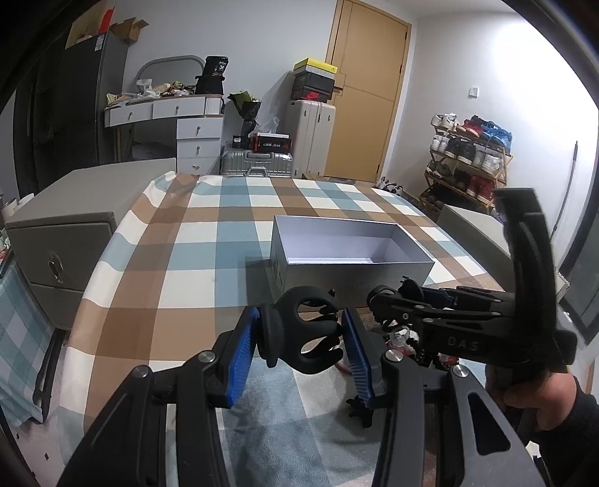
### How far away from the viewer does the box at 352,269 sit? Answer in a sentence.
Its depth is about 216 mm.

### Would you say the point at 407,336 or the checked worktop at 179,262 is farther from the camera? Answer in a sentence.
The checked worktop at 179,262, it's more distant.

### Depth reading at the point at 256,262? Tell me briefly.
295 mm.

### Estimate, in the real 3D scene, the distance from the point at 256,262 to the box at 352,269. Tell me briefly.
About 132 mm apart.

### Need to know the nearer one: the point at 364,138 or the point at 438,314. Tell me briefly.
Going with the point at 438,314.

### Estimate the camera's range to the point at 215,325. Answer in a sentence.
It's 203 mm away.

